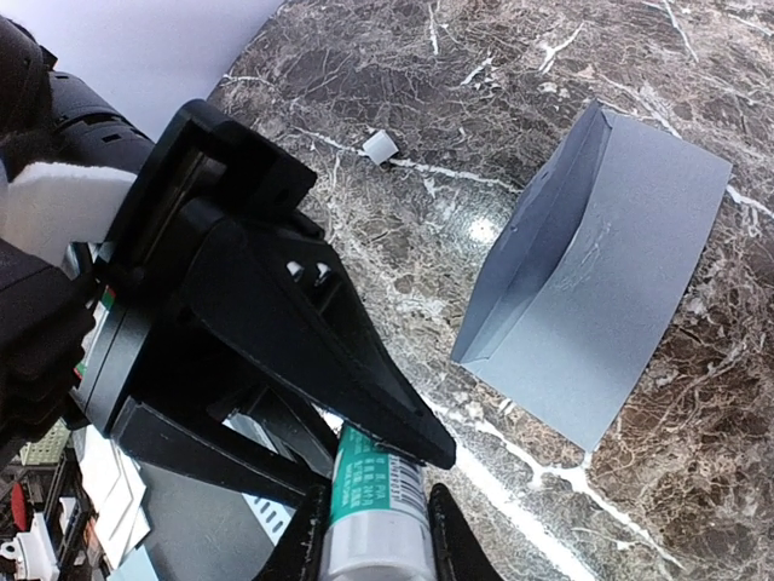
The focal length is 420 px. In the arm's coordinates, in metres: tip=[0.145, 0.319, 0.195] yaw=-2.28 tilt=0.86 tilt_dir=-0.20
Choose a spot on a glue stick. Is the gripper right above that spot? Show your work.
Glue stick: at (377, 538)
Spot straight below the gripper: (377, 502)
Gap right in the image ≈ 0.013 m
Gap up in the image ≈ -0.001 m
Image right, in the arm's axes = (cos(yaw), sin(yaw)) = (cos(-2.28), sin(-2.28)) = (-0.651, -0.759)
Image up, in the arm's axes = (-sin(yaw), cos(yaw)) = (0.759, -0.651)
Move = gap right × image right + gap up × image up = 0.013 × (-0.651, -0.759) + (-0.001) × (0.759, -0.651) = (-0.009, -0.009) m
Goal = tip + move = (0.145, 0.319) + (-0.009, -0.009) = (0.136, 0.310) m
Distance to move = √((-0.009)² + (-0.009)²) = 0.013 m
Lined up (within 0.02 m)? 0.013 < 0.02, so yes
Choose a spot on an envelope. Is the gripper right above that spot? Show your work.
Envelope: at (584, 277)
Spot straight below the gripper: (377, 502)
Gap right in the image ≈ 0.052 m
Gap up in the image ≈ 0.100 m
Image right, in the arm's axes = (cos(yaw), sin(yaw)) = (cos(-2.28), sin(-2.28)) = (-0.651, -0.759)
Image up, in the arm's axes = (-sin(yaw), cos(yaw)) = (0.759, -0.651)
Move = gap right × image right + gap up × image up = 0.052 × (-0.651, -0.759) + 0.100 × (0.759, -0.651) = (0.042, -0.105) m
Goal = tip + move = (0.145, 0.319) + (0.042, -0.105) = (0.187, 0.214) m
Distance to move = √(0.042² + (-0.105)²) = 0.113 m
Lined up (within 0.02 m)? 0.113 ≥ 0.02, so no
